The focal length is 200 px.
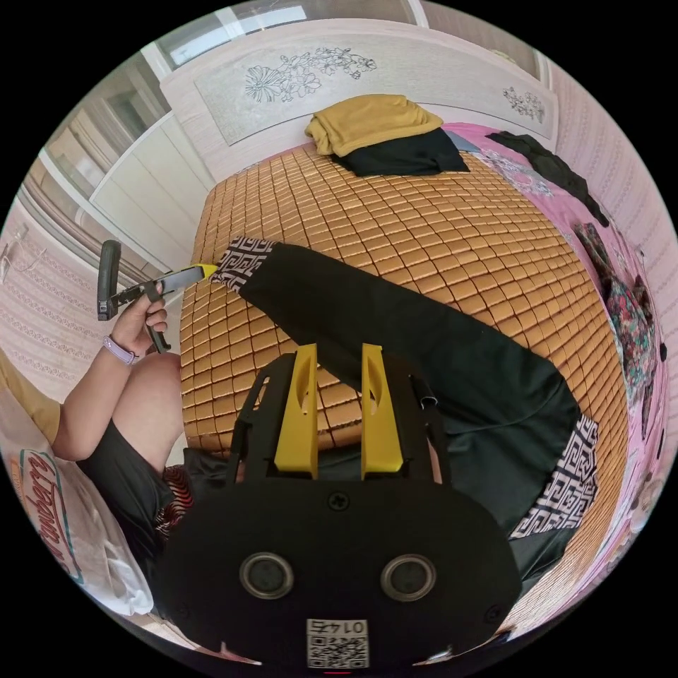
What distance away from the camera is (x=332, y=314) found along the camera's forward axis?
24.3 cm

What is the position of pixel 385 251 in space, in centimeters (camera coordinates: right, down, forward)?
(6.6, -13.6, 26.2)

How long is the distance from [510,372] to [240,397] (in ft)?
1.107

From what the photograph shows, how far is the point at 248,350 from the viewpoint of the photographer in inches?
9.99

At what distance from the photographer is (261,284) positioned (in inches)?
10.94

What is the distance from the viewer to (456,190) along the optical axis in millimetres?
290

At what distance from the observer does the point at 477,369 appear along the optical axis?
7.64 inches

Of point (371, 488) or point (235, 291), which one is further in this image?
point (235, 291)

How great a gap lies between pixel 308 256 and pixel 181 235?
3.405 feet

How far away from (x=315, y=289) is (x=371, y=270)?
0.081 metres

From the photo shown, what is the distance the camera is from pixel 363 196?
311 mm

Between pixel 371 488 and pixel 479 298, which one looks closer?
pixel 371 488

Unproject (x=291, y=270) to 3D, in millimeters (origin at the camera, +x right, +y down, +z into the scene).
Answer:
(-70, -110, 274)

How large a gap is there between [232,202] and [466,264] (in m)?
0.551

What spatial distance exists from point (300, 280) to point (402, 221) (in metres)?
0.193

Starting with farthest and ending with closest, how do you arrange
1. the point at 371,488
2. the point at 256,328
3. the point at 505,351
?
1. the point at 256,328
2. the point at 505,351
3. the point at 371,488

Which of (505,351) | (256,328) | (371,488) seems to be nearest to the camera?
(371,488)

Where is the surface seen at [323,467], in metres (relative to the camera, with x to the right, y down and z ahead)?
(-0.018, 0.134, 0.194)

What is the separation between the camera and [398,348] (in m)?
0.218

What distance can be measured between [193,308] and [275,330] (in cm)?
19.6

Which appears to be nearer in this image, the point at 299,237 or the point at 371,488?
the point at 371,488

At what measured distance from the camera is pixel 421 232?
264 millimetres

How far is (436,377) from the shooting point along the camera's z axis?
202 mm
